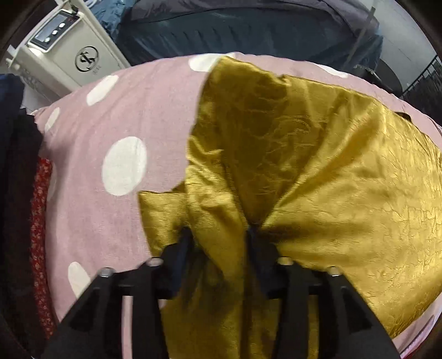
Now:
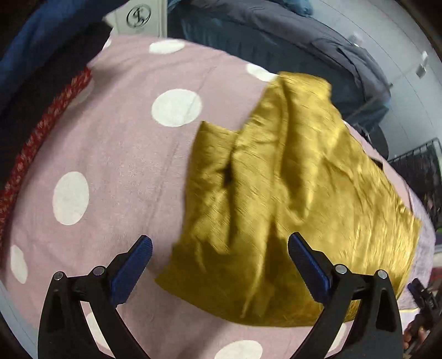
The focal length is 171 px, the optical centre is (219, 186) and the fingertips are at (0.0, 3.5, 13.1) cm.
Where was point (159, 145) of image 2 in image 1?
[120, 223]
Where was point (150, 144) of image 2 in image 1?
[113, 223]
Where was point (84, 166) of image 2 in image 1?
[79, 258]
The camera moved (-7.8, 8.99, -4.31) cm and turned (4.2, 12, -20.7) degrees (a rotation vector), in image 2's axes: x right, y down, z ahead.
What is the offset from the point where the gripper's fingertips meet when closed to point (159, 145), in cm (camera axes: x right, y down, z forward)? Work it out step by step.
Match in image 1: (120, 223)
Lens distortion: too large to triangulate
Estimated depth ≈ 18.3 cm
Right of the camera ≈ -6.9 cm
Down from the camera ≈ -4.7 cm
Offset = (right, down, depth) − fingertips = (-6.9, -4.7, 18.3) − (0.0, 3.5, 13.1) = (-6.9, -8.2, 5.2) cm
Between the fingers? no
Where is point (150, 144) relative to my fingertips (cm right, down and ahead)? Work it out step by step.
Match in image 1: (113, 223)
Lens distortion: too large to triangulate
Estimated depth ≈ 18.1 cm
Right of the camera ≈ -8.0 cm
Down from the camera ≈ -4.9 cm
Offset = (right, down, depth) − fingertips = (-8.0, -4.9, 18.1) − (0.0, 3.5, 13.1) = (-8.0, -8.4, 5.0) cm
Between the fingers? no
